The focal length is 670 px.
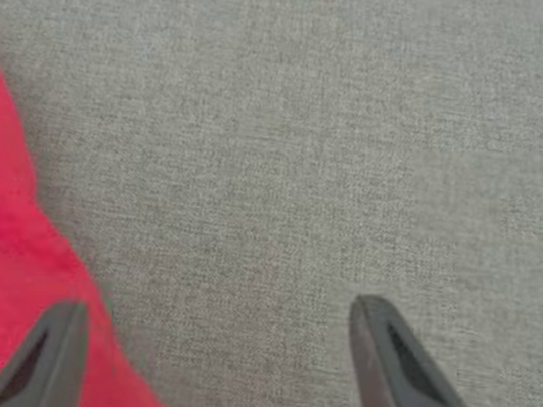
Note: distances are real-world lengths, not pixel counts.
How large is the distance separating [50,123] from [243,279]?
0.085 meters

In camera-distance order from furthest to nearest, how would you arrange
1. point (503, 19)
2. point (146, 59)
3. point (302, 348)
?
point (503, 19), point (146, 59), point (302, 348)

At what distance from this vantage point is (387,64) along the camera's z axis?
0.826 ft

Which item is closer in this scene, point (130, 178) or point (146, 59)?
point (130, 178)

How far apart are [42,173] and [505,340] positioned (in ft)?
0.506

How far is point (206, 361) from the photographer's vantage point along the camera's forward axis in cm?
18.6

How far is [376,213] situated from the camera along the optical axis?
0.710ft

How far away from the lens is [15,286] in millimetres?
176

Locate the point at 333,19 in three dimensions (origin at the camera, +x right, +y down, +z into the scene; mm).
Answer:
(23, -68, 262)

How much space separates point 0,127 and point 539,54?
19.5cm

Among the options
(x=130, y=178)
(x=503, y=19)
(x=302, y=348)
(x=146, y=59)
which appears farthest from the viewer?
(x=503, y=19)

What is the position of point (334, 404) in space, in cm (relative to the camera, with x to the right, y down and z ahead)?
(1.8, 5.8, 18.4)

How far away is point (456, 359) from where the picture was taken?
193mm

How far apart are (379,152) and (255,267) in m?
0.061

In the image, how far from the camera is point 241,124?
9.08 inches

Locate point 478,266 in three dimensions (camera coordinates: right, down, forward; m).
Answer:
(0.065, 0.020, 0.210)

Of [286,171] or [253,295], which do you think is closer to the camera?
[253,295]

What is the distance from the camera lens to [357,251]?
20.8cm

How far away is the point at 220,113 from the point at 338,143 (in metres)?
0.042

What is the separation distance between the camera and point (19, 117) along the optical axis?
22.3 cm

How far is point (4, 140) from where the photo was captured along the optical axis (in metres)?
0.198

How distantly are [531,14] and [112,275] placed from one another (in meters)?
0.193

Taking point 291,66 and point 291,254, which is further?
point 291,66
